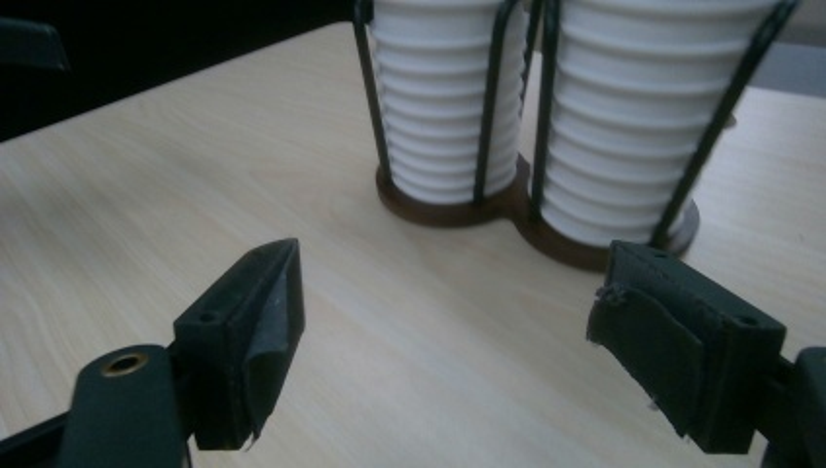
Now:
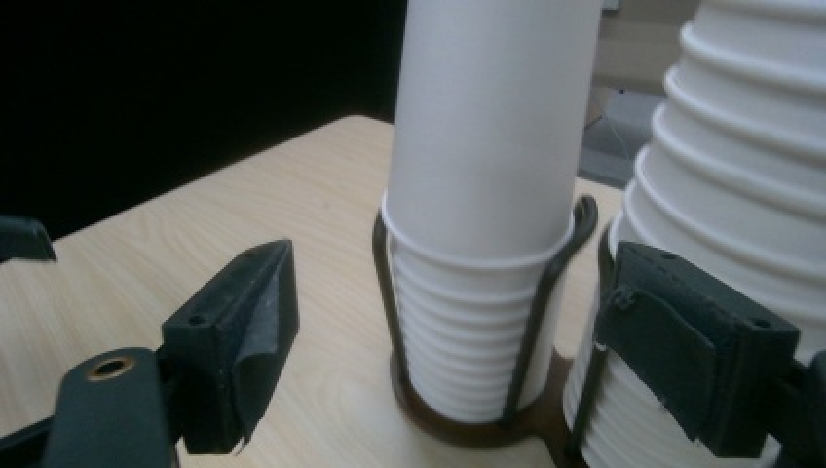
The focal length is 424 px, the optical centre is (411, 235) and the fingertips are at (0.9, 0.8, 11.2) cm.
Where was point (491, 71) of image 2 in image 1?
out of view
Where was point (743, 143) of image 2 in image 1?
out of view
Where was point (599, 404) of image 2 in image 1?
[548, 169]
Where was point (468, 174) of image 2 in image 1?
out of view
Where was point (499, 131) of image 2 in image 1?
out of view
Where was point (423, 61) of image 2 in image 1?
out of view
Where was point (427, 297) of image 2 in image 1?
[403, 80]
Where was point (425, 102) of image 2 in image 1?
out of view
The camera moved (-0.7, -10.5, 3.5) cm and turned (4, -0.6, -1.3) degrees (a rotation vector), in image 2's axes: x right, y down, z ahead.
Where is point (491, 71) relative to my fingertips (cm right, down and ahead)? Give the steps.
Match in image 1: out of view, so can't triangulate
Estimated depth: about 14.5 cm
Right of the camera = (x - centre x) * depth / focal length = (491 - 411) * 14.5 / 424 = 2.7 cm
Down from the camera = (y - centre y) * depth / focal length = (71 - 235) * 14.5 / 424 = -5.6 cm
Offset = (right, down, depth) - fingertips = (2.7, -5.6, 14.5) - (0.9, 0.8, 11.2) = (1.8, -6.4, 3.3) cm
Would the fingertips close on that exact spot? no
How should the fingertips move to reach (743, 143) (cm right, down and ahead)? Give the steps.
Match in image 1: out of view, so can't triangulate
Estimated depth: about 11.1 cm
Right of the camera = (x - centre x) * depth / focal length = (743 - 411) * 11.1 / 424 = 8.7 cm
Down from the camera = (y - centre y) * depth / focal length = (143 - 235) * 11.1 / 424 = -2.4 cm
Offset = (right, down, depth) - fingertips = (8.7, -2.4, 11.1) - (0.9, 0.8, 11.2) = (7.8, -3.2, -0.1) cm
Would the fingertips close on that exact spot? no
